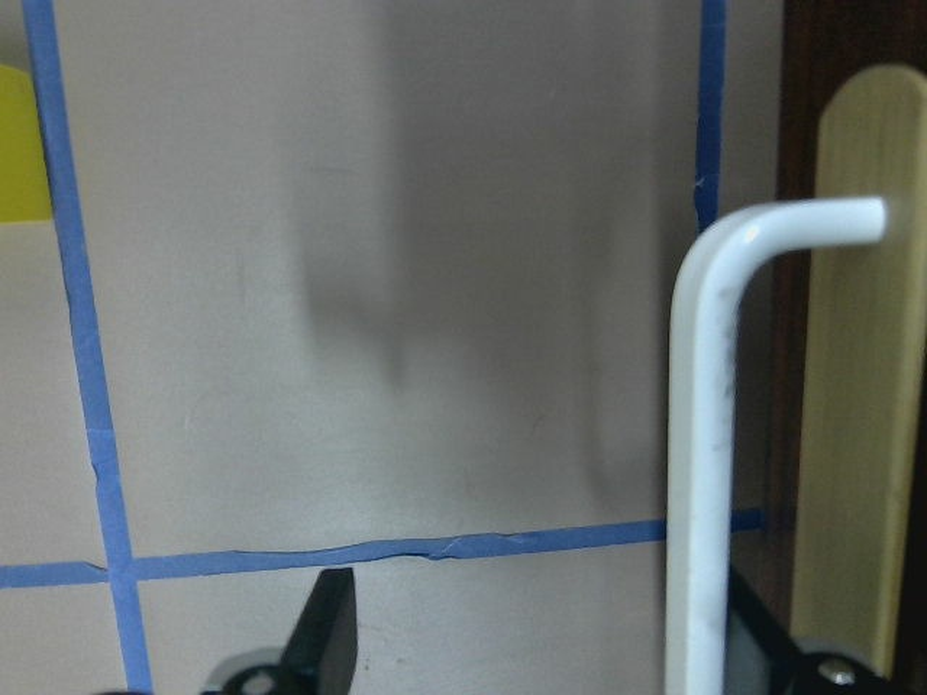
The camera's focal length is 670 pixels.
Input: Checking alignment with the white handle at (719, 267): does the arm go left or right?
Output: right
